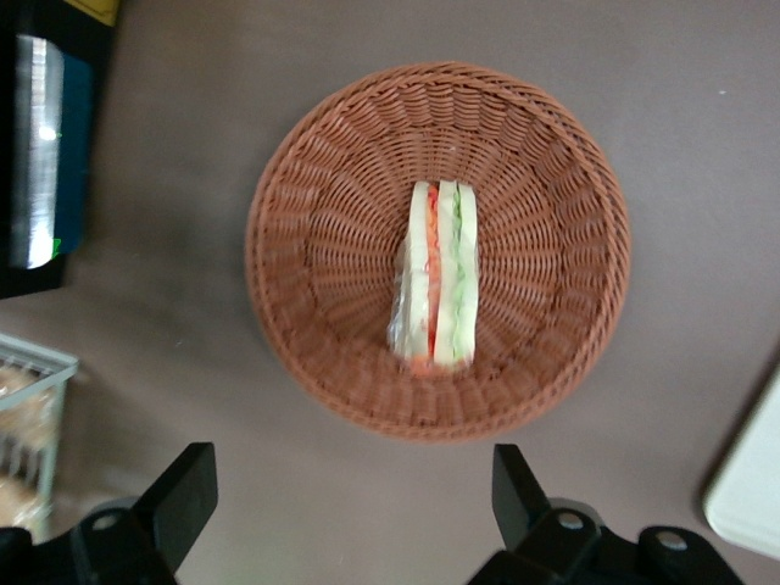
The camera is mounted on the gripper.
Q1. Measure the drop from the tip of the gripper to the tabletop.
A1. 10.5 inches

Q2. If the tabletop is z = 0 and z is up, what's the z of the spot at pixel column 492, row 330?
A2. 0.6 inches

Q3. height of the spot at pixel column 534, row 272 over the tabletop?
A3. 0.7 inches

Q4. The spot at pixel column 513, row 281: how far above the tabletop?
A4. 0.7 inches

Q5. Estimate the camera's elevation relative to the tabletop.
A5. 16.2 inches

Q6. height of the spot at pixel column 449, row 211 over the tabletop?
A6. 2.1 inches

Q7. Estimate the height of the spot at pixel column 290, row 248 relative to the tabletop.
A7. 0.9 inches

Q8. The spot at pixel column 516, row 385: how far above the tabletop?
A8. 1.5 inches

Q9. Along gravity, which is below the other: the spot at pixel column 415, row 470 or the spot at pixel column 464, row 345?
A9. the spot at pixel column 415, row 470

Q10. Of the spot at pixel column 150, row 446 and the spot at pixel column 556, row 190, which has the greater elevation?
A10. the spot at pixel column 556, row 190

